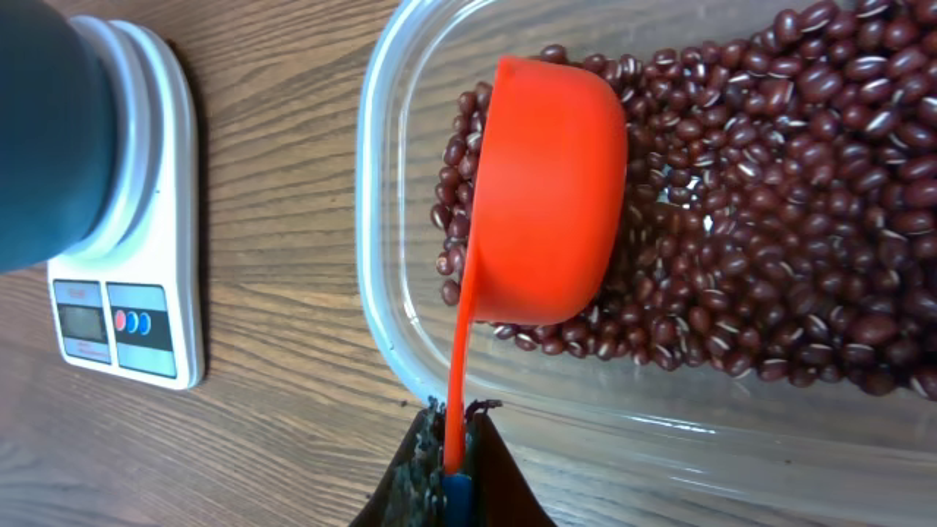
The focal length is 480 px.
Sideways, where's the orange plastic scoop compared to the fingertips (centimetres)? Answer: right: 1.7
In the left-right direction, how far is the white scale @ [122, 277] from the fingers (centimetres)? Answer: left: 20.8
Up or down, going by the wrist camera, to point the end effector at the orange plastic scoop? Answer: up
